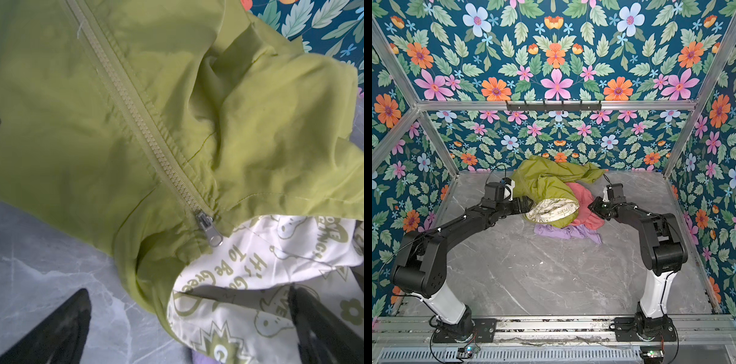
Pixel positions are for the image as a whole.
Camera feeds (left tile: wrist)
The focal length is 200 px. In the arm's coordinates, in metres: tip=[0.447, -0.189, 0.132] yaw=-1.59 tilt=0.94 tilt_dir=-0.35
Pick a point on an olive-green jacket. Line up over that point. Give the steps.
Olive-green jacket: pixel (102, 110)
Going straight down, the gripper lands at: (157, 293)
Offset right in the image ≈ -0.055 m
Offset up in the image ≈ 0.117 m
Image right, in the arm's axes = (cos(yaw), sin(yaw)) = (cos(-1.59), sin(-1.59)) = (-0.019, -1.000)
Image up, in the arm's axes = (-sin(yaw), cos(yaw)) = (1.000, -0.019)
Move = offset right * image right + offset up * image up = -0.055 * (-0.019, -1.000) + 0.117 * (1.000, -0.019) = (0.118, 0.053) m
Goal = tip + move = (0.447, -0.189) + (0.118, 0.053) = (0.565, -0.136) m
Distance to move = sqrt(0.118^2 + 0.053^2) = 0.129 m
Lined up to begin with (within 0.02 m)? 0.129 >= 0.02, so no
